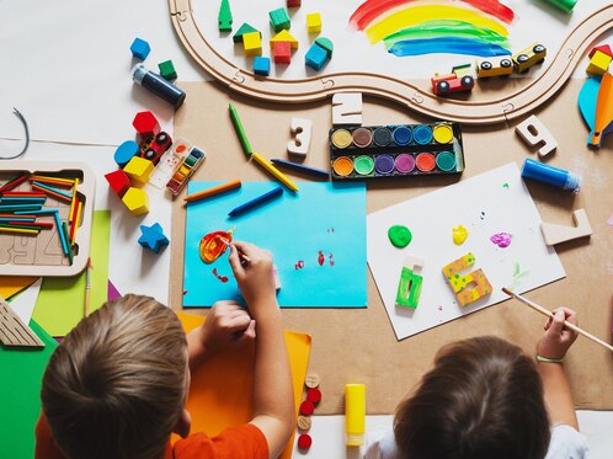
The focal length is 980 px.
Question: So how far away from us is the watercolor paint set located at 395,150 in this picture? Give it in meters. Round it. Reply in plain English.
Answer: Roughly 1.6 m from the viewpoint.

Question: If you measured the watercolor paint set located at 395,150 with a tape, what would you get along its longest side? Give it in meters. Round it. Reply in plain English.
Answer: My estimate is 0.2 m.

